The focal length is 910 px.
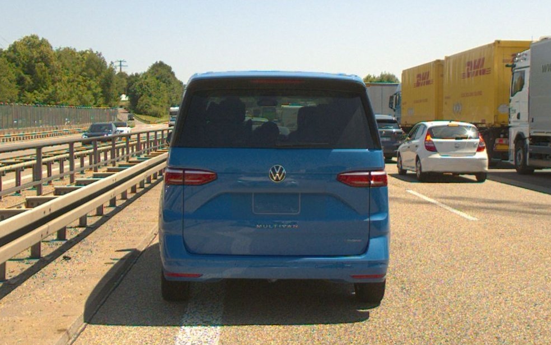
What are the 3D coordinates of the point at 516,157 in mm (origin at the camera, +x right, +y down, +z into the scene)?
(7224, -449, 27222)

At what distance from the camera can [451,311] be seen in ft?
24.4

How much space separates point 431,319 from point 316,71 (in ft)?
6.86

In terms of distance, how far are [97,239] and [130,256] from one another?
1464mm

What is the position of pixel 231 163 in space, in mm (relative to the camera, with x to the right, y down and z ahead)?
(-340, -63, 6948)

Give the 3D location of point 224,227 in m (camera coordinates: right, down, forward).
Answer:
(-0.40, 0.40, 6.98)

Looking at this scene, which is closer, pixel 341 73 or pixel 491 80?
pixel 341 73

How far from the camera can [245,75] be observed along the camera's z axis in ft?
23.1

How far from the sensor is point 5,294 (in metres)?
7.55

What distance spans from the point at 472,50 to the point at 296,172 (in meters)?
27.2

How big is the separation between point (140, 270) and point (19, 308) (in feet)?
7.71

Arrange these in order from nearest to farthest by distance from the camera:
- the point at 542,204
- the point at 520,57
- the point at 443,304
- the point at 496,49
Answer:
the point at 443,304 < the point at 542,204 < the point at 520,57 < the point at 496,49

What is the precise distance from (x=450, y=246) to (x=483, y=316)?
383 centimetres

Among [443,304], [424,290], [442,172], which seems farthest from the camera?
[442,172]

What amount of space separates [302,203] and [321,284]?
5.47ft

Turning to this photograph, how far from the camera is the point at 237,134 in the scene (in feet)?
23.2

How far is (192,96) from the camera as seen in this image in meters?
7.08

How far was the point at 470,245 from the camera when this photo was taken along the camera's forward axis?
36.7 ft

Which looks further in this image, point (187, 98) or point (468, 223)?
point (468, 223)

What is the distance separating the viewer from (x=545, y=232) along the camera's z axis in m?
12.7

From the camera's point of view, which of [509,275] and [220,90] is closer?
[220,90]

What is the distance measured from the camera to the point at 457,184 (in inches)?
853

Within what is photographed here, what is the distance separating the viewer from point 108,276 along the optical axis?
8.45 meters
